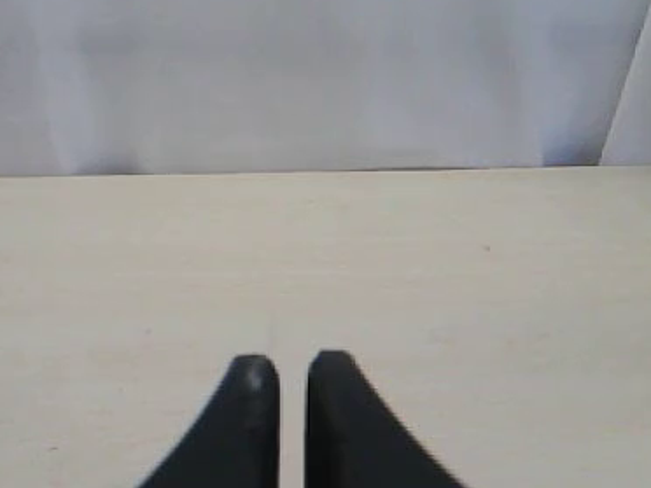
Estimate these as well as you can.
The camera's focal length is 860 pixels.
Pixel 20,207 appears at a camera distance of 65.6cm.
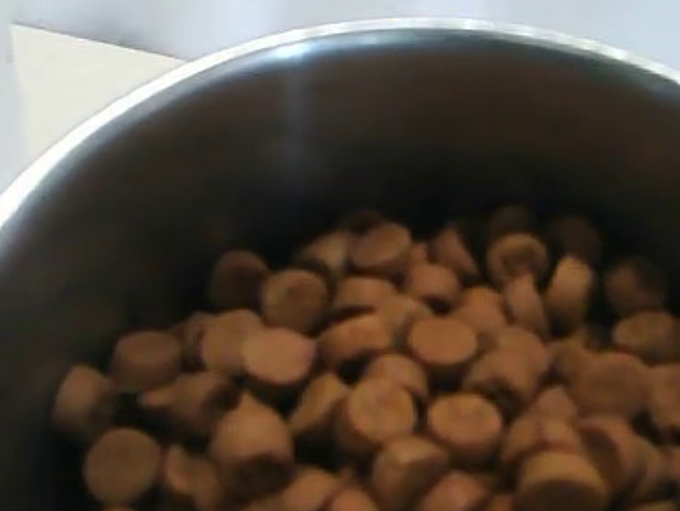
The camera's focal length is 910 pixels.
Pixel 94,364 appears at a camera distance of 10.2cm.
